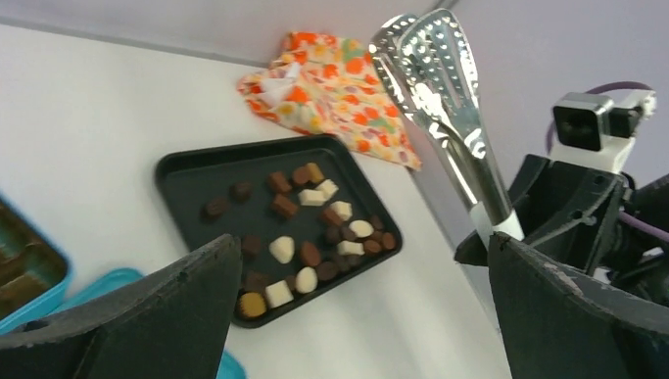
Measured from the camera, the farther of pixel (52, 358) and pixel (113, 269) is pixel (113, 269).
The camera depth at pixel (598, 100) is 315 millimetres.
Going straight from pixel (108, 266) to pixel (662, 68) covers 794 millimetres.
Pixel (650, 144) and pixel (113, 269) are 757 millimetres apart.
The depth of pixel (650, 144) is 621 millimetres.
Comparing pixel (662, 68) with pixel (108, 266), the object at greater depth is pixel (662, 68).
Relative to the camera, pixel (194, 302) sits at a depth of 111 millimetres.
